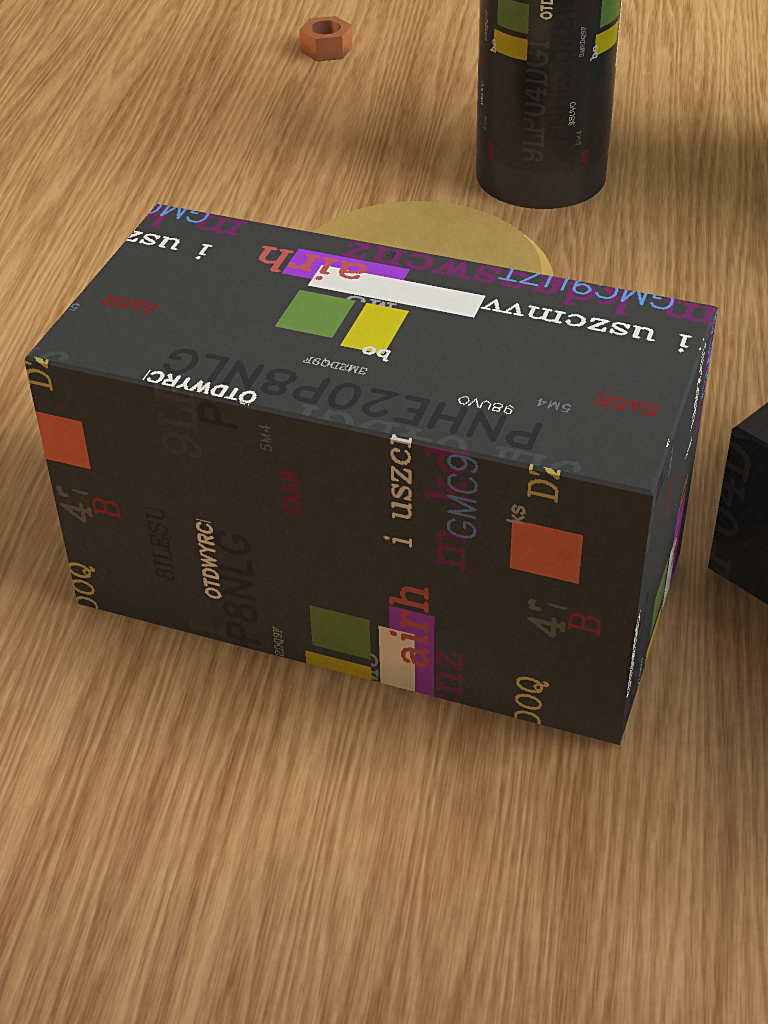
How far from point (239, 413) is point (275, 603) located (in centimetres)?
6.1

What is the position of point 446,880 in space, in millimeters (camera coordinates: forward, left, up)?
(357, -14, -84)

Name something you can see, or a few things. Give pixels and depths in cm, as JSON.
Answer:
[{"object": "box", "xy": [377, 460], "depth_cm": 34.8}]

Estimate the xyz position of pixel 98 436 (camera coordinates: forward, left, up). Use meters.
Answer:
(0.375, 0.069, 0.018)

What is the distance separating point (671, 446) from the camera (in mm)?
341

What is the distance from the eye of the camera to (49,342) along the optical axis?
36.9 centimetres

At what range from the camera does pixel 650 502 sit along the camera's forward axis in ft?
1.078

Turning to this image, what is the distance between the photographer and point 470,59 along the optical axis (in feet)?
2.131

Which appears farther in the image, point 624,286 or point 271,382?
point 624,286

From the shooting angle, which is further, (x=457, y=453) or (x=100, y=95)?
(x=100, y=95)

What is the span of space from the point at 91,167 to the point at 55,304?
0.089 metres

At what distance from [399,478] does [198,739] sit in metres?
0.090

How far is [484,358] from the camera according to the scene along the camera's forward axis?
36.2 centimetres

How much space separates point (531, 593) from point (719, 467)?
0.124m

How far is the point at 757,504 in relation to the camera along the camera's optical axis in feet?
1.315

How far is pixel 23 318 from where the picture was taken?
52.1cm

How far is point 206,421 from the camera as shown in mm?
359

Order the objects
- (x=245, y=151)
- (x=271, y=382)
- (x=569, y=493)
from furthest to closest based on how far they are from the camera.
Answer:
1. (x=245, y=151)
2. (x=271, y=382)
3. (x=569, y=493)
